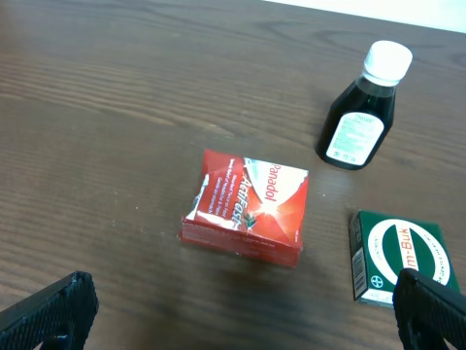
Question: Looking at this image, is the white cap at column 388, row 57 placed to the right or the left of the red box at column 245, row 219?
Answer: right

Question: Does the white cap at column 388, row 57 measure under 20 mm across?
Answer: nope

Question: Where is the red box at column 245, row 219 relative to the green box at column 395, row 242 in the image, left or right?
Answer: left

Question: Does the red box at column 245, row 219 measure over 45 mm across?
Answer: yep

Question: Where the barcode at column 358, row 271 currently is, that's where the red box at column 245, row 219 should go; what's the move in the camera's left/right, up/down and forward/back directions?
Answer: right: 80 mm, down: 37 mm, forward: 3 mm

Question: The white cap at column 388, row 57 won't move. To reach it, does the green box at column 395, row 242 go up or down in the image?
Answer: up

